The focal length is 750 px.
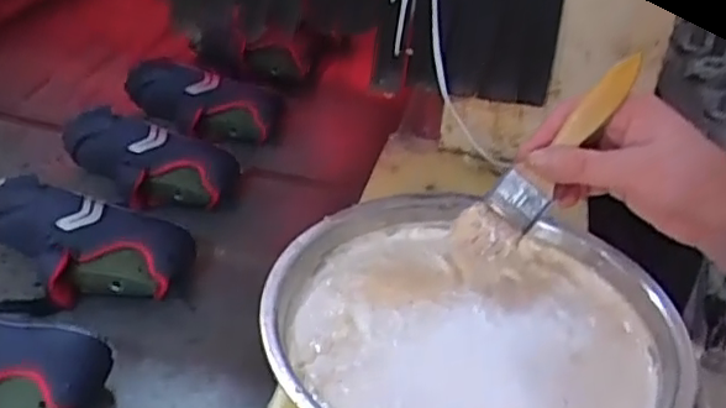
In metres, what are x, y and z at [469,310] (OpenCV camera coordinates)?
(0.094, 0.094, 0.657)

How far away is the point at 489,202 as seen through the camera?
0.467m

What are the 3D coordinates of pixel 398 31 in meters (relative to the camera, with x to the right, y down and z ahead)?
(0.042, -0.204, 0.886)

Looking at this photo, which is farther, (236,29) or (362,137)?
(362,137)

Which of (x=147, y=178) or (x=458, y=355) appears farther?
(x=147, y=178)

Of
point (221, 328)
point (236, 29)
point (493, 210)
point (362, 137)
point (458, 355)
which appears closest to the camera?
point (493, 210)

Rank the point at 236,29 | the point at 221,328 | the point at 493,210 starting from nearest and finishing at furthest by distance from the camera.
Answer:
the point at 493,210
the point at 221,328
the point at 236,29

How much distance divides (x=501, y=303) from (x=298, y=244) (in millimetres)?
190

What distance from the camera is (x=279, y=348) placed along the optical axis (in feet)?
1.866

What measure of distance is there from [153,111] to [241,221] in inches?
14.83

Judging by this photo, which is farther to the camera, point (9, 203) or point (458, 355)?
point (9, 203)

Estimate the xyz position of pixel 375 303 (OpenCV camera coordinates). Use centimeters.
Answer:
(1.1, 8.8, 66.3)

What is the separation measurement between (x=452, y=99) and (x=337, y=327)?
41.9 centimetres

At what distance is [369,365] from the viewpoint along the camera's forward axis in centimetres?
59.8

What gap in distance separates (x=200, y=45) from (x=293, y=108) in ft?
0.529

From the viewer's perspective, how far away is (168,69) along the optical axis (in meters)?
1.144

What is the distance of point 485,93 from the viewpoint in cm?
88.9

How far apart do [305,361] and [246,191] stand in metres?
0.426

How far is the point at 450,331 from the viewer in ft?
2.082

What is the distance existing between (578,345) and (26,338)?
480mm

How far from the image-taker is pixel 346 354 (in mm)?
607

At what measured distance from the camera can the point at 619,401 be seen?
584 millimetres

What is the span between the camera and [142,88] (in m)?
1.163
